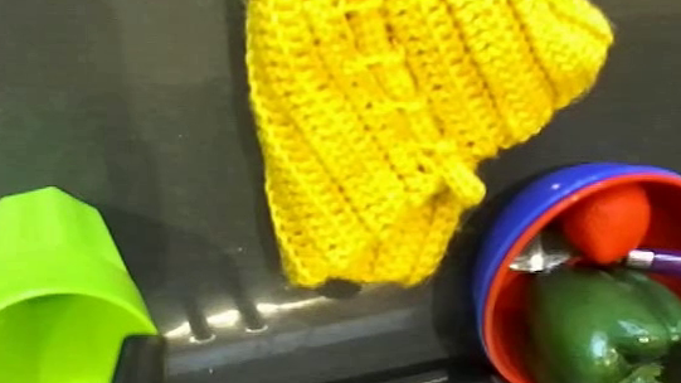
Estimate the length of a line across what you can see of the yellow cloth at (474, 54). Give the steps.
Real size ≈ 16.9 cm
Endpoints: (254, 106), (608, 23)
Size in the image = √((608 − 254)² + (106 − 23)²) = 364 px
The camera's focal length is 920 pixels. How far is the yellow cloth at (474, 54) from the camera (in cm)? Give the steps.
Distance from the camera = focal length × real size ÷ size in the image = 920 × 16.9 ÷ 364 = 42.7 cm
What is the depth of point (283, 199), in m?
0.440
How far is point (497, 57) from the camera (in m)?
0.408
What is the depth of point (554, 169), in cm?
50.8
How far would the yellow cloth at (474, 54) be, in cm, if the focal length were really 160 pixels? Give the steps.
Distance from the camera = focal length × real size ÷ size in the image = 160 × 16.9 ÷ 364 = 7.4 cm
